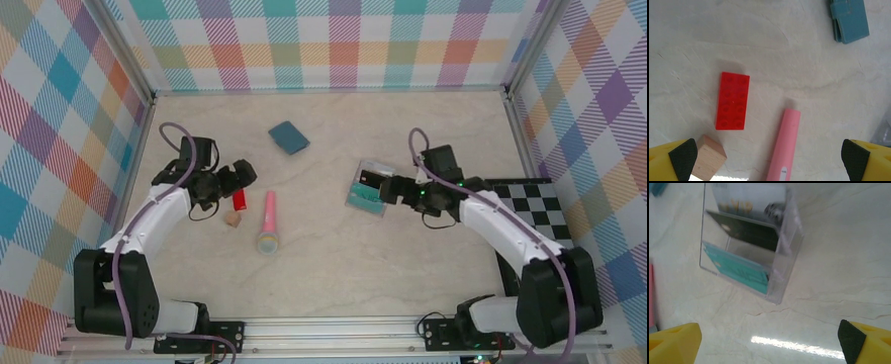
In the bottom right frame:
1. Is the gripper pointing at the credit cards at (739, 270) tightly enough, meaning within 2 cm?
no
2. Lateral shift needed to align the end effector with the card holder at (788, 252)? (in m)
right 0.020 m
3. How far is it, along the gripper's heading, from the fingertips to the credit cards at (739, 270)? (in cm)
approximately 8.6 cm
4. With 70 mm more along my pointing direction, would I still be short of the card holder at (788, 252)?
yes
